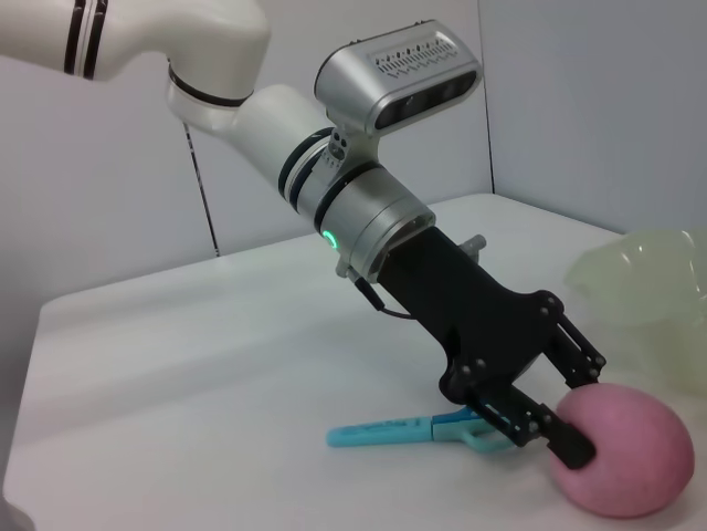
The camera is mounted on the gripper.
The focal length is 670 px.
range delta the spot at pixel (491,132) minus the spot at pixel (413,341): 15.1 in.
3D dist the spot at pixel (87,424) to the spot at pixel (370,364): 8.5 in.
the spot at pixel (152,368) depth: 22.7 in.
the spot at pixel (45,351) camera depth: 25.5 in.
spatial distance the spot at pixel (45,351) to the spot at pixel (152,368): 5.6 in.
more distant: the spot at pixel (287,319) or the spot at pixel (370,364): The spot at pixel (287,319).
